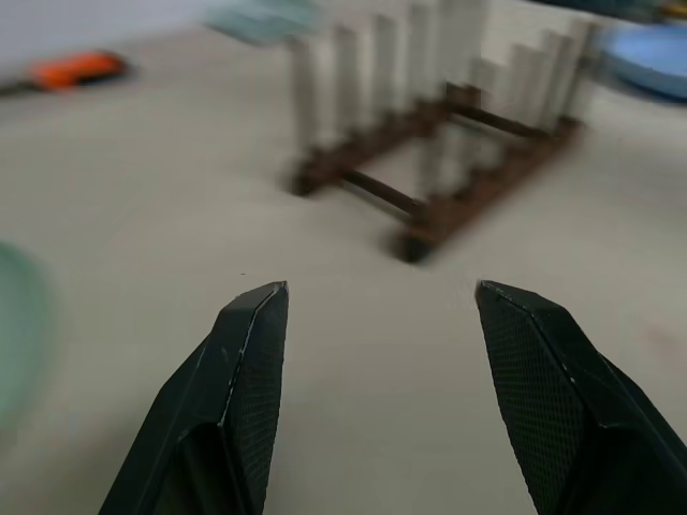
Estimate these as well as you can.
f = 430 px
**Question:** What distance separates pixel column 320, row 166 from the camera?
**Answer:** 0.283 metres

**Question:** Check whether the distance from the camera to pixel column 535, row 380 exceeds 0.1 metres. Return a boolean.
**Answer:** false

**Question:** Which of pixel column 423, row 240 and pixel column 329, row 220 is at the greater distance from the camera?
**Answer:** pixel column 329, row 220

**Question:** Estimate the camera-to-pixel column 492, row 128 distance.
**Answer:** 0.357 metres

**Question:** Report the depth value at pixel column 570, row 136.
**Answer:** 0.325 metres

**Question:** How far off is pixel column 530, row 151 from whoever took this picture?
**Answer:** 0.295 metres

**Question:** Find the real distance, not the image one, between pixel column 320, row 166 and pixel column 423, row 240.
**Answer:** 0.096 metres

